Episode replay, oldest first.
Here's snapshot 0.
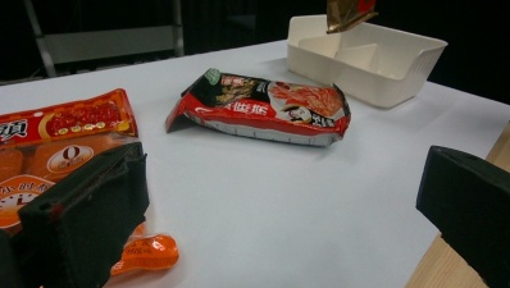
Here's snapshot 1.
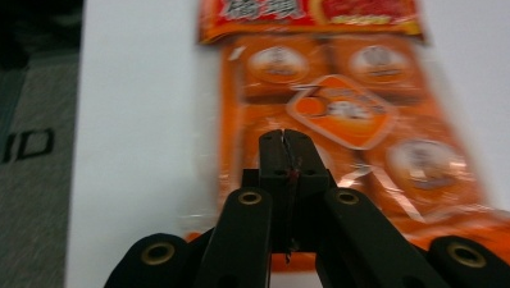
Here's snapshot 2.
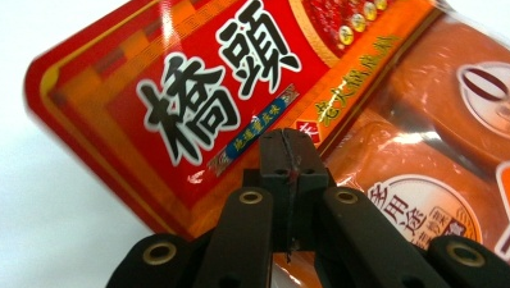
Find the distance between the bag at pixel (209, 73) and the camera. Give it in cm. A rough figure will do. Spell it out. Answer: twelve centimetres
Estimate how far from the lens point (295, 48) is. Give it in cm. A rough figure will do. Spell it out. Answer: fourteen centimetres
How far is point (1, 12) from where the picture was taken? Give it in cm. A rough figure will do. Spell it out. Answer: fifteen centimetres
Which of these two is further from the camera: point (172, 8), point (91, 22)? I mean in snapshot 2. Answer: point (91, 22)
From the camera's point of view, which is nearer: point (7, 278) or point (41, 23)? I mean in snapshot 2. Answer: point (7, 278)
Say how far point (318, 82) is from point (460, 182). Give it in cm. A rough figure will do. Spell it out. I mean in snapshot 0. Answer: forty-four centimetres
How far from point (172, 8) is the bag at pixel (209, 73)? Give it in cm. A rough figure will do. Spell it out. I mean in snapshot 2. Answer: four centimetres
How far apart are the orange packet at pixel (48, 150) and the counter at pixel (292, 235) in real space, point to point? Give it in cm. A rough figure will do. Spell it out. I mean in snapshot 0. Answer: twenty-two centimetres
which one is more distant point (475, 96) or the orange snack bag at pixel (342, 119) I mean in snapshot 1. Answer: point (475, 96)
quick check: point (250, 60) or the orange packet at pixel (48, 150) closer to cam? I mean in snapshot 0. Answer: the orange packet at pixel (48, 150)
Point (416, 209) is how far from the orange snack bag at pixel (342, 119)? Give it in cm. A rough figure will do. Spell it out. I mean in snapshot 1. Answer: six centimetres
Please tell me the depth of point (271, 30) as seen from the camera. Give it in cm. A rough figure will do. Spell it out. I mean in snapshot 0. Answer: one hundred sixty centimetres
